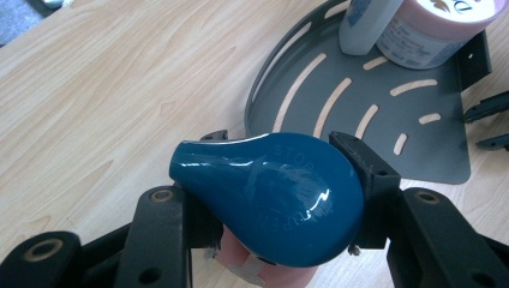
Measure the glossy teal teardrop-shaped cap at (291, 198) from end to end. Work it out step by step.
True span ≈ 4.6 cm
Edge pixels: (230, 141), (344, 247)
Span in pixels = √((344 − 230)² + (247 − 141)²) = 156 px
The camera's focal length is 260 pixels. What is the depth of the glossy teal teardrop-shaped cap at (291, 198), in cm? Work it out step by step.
Distance from the camera = focal length × true span / span in pixels = 260 × 4.6 / 156 = 7.7 cm
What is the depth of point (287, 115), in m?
0.267
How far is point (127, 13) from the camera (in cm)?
30.7
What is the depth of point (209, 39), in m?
0.297
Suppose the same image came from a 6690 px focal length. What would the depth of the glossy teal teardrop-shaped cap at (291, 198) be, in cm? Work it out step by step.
Distance from the camera = focal length × true span / span in pixels = 6690 × 4.6 / 156 = 197.3 cm
